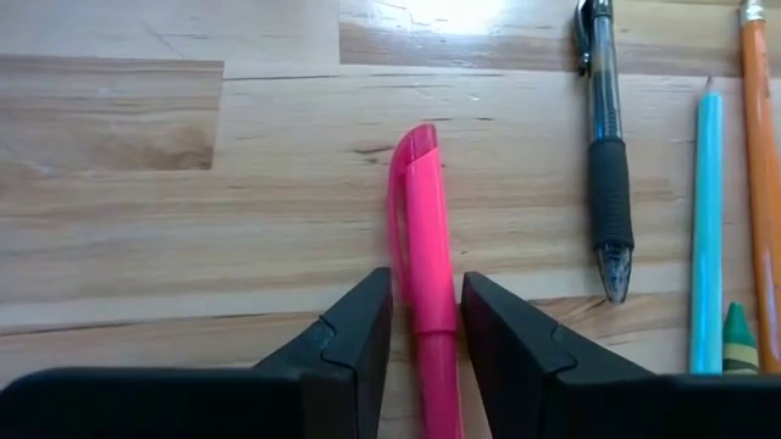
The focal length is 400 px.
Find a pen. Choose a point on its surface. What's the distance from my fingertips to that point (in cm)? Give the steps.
Where the fingertips would meet: at (430, 291), depth: about 11.0 cm
Pen: at (607, 159), depth: about 11.6 cm
Forward = object depth - fingertip depth = 11.6 - 11.0 = 0.6 cm
Right of the fingertips: about 5.3 cm
Down from the fingertips: about -3.8 cm
Distance = sqrt(forward^2 + right^2 + down^2) = sqrt(0.6^2 + 5.3^2 + (-3.8)^2) = 6.5 cm
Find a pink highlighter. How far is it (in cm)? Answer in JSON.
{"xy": [422, 264], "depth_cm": 9.6}
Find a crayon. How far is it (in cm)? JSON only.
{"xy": [736, 339], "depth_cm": 11.0}
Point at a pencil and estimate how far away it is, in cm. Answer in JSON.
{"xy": [762, 171], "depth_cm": 12.4}
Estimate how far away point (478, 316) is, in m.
0.088
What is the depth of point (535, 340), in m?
0.068
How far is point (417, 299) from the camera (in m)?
0.095
